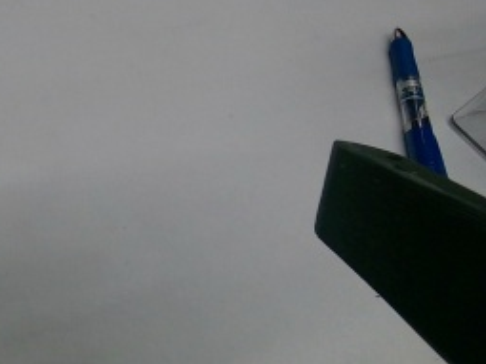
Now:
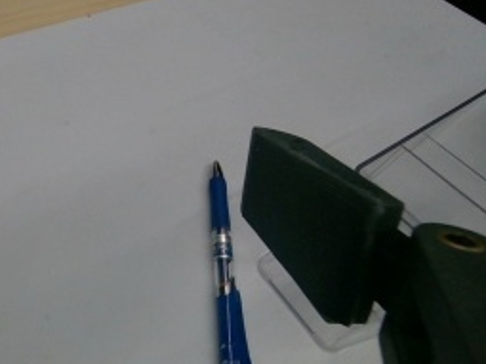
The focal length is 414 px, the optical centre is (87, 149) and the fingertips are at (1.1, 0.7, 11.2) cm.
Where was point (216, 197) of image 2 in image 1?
[400, 54]
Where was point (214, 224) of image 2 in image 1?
[397, 75]
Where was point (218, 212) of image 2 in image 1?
[404, 66]
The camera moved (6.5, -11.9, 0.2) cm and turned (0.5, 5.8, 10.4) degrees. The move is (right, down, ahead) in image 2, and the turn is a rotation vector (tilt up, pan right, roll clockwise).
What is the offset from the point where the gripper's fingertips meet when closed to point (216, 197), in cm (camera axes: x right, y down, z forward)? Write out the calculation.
Match in image 1: (400, 54)
Lens distortion: small
Without the rotation = (400, 54) rotated by (-0.5, -5.8, -10.4) degrees = (318, 16)
Disparity in y = 16 - 197 = -181 px
Pixels from centre = 16 - 149 = -133 px
Depth = (focal length * move down - pixels from centre * move ahead) / disparity = (414 * (-11.9) - (-133) * 0.2) / (-181) = (-4926.6 - (-26.6)) / (-181) = -4900 / (-181) = 27.1 cm
Right of the camera = (x - centre x) * depth / focal length = (216 - 87) * 27.1 / 414 = 8.4 cm
Down from the camera = (y - centre y) * depth / focal length = (197 - 149) * 27.1 / 414 = 3.1 cm
Offset = (right, down, depth) - fingertips = (8.4, 3.1, 27.1) - (1.1, 0.7, 11.2) = (7.3, 2.4, 15.9) cm
Is that point where the fingertips would close? no
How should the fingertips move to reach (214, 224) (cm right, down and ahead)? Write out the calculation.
Match in image 1: (397, 75)
Lens distortion: small
Without the rotation = (397, 75) rotated by (-0.5, -5.8, -10.4) degrees = (319, 36)
Disparity in y = 36 - 224 = -188 px
Pixels from centre = 36 - 149 = -113 px
Depth = (focal length * move down - pixels from centre * move ahead) / disparity = (414 * (-11.9) - (-113) * 0.2) / (-188) = (-4926.6 - (-22.6)) / (-188) = -4904 / (-188) = 26.1 cm
Right of the camera = (x - centre x) * depth / focal length = (214 - 87) * 26.1 / 414 = 8.0 cm
Down from the camera = (y - centre y) * depth / focal length = (224 - 149) * 26.1 / 414 = 4.7 cm
Offset = (right, down, depth) - fingertips = (8.0, 4.7, 26.1) - (1.1, 0.7, 11.2) = (6.9, 4.0, 14.9) cm
Is that point where the fingertips would close? no
